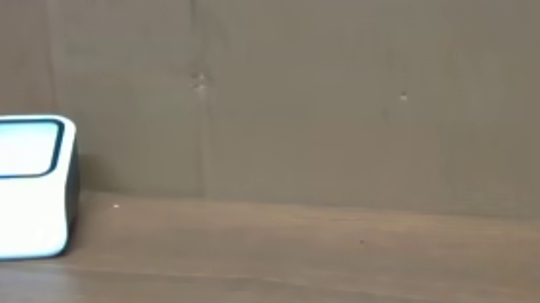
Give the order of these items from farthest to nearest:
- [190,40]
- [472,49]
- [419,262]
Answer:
[190,40]
[472,49]
[419,262]

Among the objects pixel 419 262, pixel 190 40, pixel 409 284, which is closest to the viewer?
pixel 409 284

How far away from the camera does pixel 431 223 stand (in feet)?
1.946

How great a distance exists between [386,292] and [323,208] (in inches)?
6.50

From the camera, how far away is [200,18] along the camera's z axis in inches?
23.59

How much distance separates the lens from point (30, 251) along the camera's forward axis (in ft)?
1.714

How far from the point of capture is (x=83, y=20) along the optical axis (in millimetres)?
620

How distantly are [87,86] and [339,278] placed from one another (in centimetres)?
32.0

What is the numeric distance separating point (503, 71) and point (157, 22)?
0.317m

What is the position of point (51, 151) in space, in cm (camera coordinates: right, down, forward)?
(-18.3, 0.1, 55.0)

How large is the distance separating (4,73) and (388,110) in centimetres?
37.9

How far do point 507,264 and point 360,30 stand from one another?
0.241 metres

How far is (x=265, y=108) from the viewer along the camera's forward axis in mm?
614

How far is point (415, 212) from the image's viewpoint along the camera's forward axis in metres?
0.618

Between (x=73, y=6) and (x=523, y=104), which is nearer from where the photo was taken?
(x=523, y=104)

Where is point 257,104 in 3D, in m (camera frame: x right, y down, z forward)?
(-0.011, -0.043, 0.615)

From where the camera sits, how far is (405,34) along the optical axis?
568 millimetres

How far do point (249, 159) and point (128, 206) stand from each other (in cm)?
12.9

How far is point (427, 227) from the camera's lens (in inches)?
22.98

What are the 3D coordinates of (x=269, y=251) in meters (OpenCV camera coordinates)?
(0.000, 0.086, 0.542)

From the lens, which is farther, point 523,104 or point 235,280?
point 523,104

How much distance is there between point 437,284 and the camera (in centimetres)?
48.6

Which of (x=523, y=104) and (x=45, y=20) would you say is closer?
(x=523, y=104)
